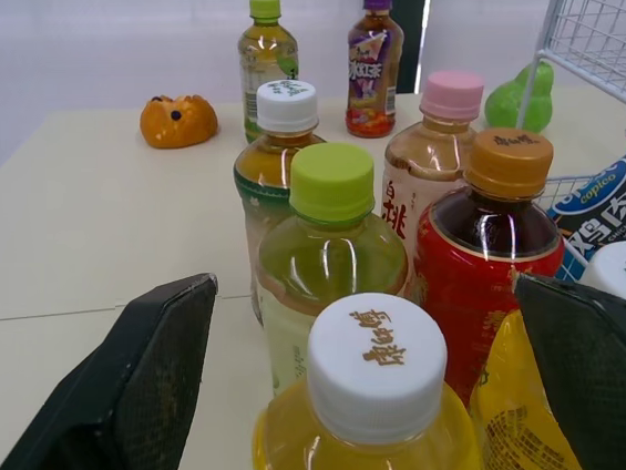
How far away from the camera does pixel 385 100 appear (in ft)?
1.676

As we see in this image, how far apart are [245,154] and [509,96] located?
0.396 meters

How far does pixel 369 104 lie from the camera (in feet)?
1.677

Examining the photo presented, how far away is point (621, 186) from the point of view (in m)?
0.263

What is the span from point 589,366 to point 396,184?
7.25 inches

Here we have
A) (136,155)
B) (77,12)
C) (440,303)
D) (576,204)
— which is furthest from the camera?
(77,12)

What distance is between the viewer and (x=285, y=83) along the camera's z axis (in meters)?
0.220

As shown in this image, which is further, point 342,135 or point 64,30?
point 64,30

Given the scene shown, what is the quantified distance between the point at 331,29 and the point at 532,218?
0.661 m

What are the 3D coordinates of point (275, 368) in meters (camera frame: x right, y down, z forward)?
(-0.017, 0.062, 0.202)

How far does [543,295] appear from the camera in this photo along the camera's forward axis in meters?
0.089

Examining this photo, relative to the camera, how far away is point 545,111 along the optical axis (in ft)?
1.630

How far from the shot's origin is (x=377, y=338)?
0.096m

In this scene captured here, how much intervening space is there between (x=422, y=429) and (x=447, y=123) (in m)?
0.172

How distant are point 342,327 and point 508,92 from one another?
0.502 meters

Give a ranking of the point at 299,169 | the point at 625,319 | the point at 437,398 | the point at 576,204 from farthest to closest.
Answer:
the point at 576,204
the point at 299,169
the point at 437,398
the point at 625,319

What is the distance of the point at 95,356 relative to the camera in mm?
65

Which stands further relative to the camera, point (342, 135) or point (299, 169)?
point (342, 135)

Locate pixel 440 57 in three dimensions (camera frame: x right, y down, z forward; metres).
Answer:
(0.227, -0.317, 0.772)

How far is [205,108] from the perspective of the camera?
0.534 meters

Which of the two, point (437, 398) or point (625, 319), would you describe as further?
point (437, 398)

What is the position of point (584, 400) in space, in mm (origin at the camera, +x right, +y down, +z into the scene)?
(47, 29, 72)

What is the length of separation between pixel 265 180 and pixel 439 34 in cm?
66.3
